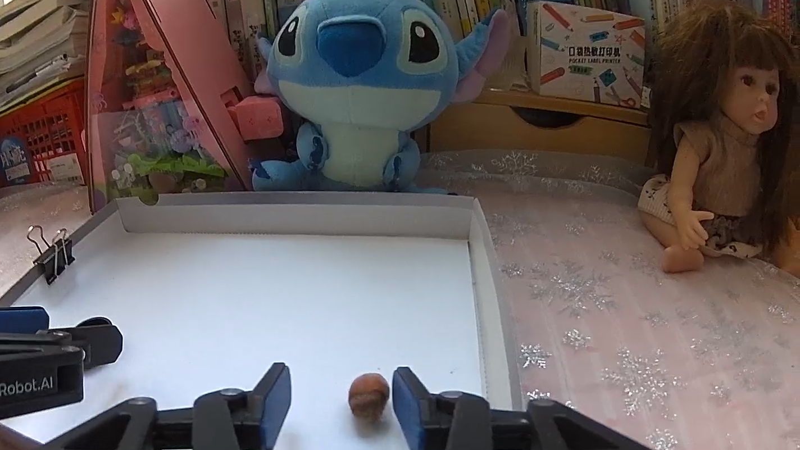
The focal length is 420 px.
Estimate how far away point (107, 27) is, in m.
0.257
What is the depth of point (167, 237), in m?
0.317
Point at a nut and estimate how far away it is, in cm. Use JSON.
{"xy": [368, 393], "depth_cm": 17.0}
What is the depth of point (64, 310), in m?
0.244
